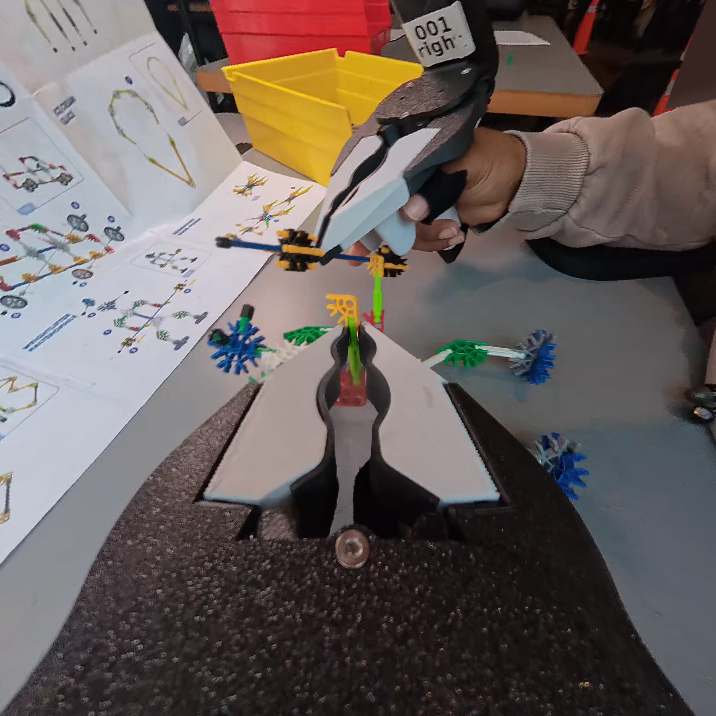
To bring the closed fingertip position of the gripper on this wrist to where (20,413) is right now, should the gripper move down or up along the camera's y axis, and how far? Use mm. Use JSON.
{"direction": "down", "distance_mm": 54}

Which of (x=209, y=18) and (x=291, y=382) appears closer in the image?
(x=291, y=382)

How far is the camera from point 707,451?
192 millimetres

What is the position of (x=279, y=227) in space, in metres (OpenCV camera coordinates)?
(-0.095, -0.159, 0.364)

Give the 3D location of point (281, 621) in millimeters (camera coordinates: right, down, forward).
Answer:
(-11, 38, 44)

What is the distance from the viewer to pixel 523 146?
0.241 meters

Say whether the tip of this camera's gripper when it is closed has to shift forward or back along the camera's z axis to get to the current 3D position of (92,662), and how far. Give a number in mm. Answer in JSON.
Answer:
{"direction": "back", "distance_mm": 112}

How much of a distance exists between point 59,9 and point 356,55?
394mm

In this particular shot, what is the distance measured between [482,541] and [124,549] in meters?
0.066

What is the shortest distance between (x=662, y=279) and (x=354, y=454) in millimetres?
346

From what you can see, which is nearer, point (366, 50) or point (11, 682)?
point (11, 682)

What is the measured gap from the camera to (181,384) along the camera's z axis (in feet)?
0.752

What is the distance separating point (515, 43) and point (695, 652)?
3.792ft

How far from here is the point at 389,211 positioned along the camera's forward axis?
17.8cm

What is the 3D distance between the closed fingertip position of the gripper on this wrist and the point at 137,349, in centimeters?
20.8

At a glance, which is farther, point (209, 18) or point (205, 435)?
point (209, 18)

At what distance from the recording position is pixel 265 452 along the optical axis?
0.242ft

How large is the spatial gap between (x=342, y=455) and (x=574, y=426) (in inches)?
6.24

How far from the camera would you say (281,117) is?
0.398 meters

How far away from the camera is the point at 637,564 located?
0.157 metres

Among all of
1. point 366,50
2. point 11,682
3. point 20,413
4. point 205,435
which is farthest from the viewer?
point 366,50

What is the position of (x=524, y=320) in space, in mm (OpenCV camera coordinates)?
(147, -33, 265)

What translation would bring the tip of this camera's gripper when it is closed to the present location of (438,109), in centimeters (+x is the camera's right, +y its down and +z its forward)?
(4.9, -13.5, 2.9)

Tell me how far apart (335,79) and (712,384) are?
0.674m

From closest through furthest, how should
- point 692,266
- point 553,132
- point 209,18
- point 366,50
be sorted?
point 553,132 → point 692,266 → point 366,50 → point 209,18

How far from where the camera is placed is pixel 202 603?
0.045 m

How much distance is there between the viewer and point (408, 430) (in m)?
0.080
